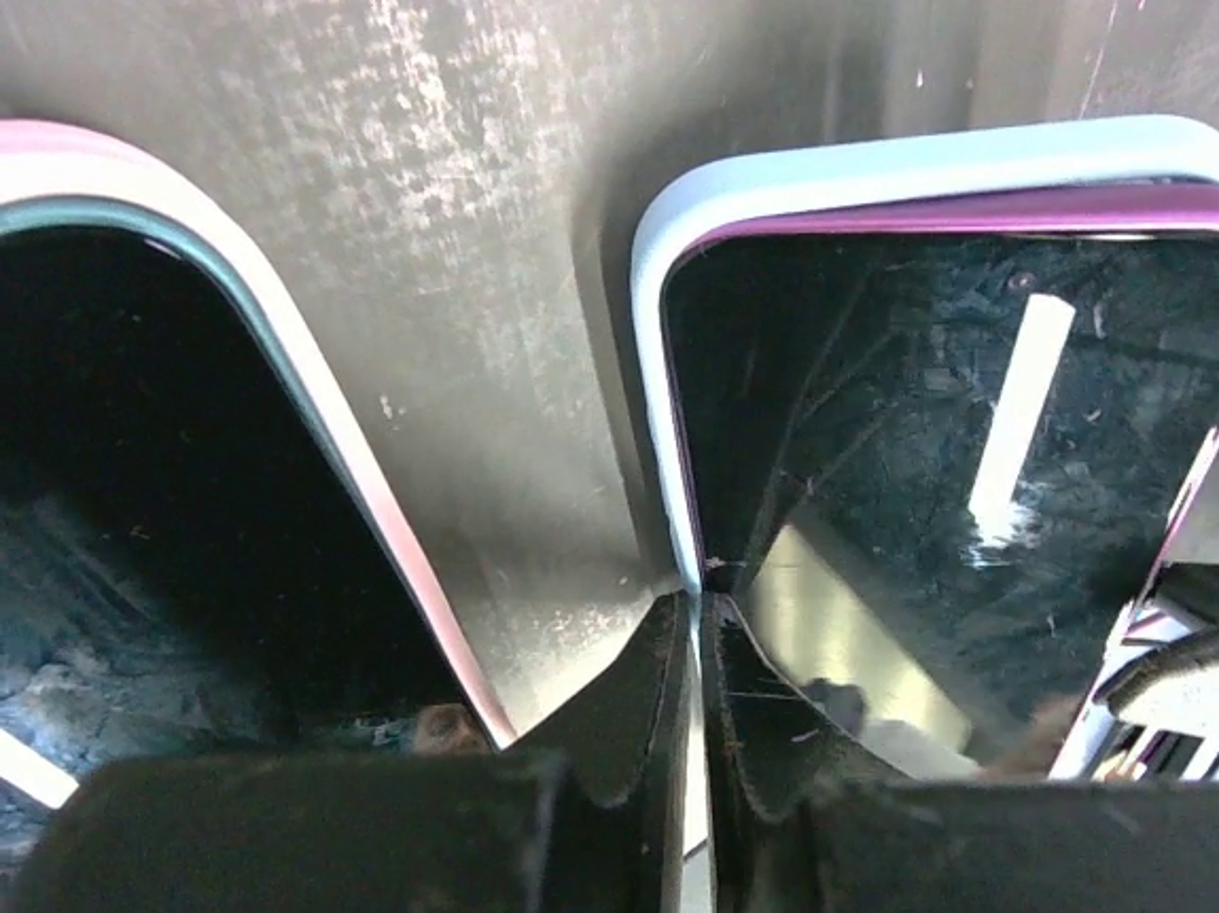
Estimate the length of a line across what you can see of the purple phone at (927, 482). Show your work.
True size: about 7.5 cm
Endpoints: (692, 507), (1209, 454)
Apparent size = sqrt((1209 - 692)^2 + (507 - 454)^2) = 520 px
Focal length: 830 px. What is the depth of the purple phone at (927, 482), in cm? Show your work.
Distance from the camera = focal length * true size / apparent size = 830 * 7.5 / 520 = 12.0 cm
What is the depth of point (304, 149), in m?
0.075
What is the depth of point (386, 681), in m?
0.102
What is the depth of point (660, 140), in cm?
9.8
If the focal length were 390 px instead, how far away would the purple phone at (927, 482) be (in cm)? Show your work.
Distance from the camera = focal length * true size / apparent size = 390 * 7.5 / 520 = 5.6 cm
